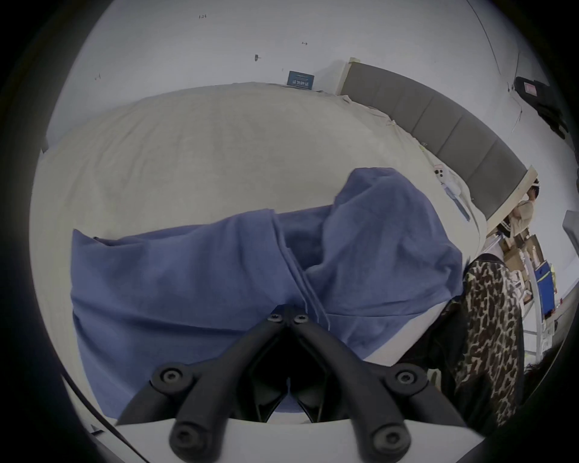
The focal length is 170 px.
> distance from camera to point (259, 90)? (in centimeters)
Roughly 54.1cm.
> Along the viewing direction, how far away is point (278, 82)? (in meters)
Roughly 0.800m.
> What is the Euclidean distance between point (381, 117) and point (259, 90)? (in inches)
Roughly 22.5in.
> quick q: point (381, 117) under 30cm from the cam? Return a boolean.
False
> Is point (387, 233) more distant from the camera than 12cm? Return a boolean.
True
